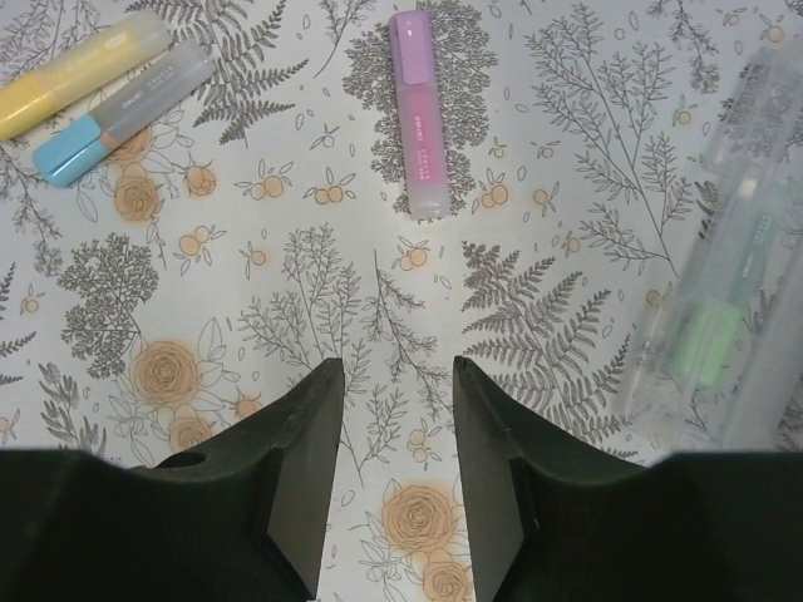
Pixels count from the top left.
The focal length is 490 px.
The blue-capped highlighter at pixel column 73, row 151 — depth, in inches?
~10.8 in.
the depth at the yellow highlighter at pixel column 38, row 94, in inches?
~10.8 in.
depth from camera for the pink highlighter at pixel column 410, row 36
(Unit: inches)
~10.7 in.
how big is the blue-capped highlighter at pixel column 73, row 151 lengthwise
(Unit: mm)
~115 mm.
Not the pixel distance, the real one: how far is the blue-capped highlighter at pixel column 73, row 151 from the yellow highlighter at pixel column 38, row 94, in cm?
~3.8 cm.
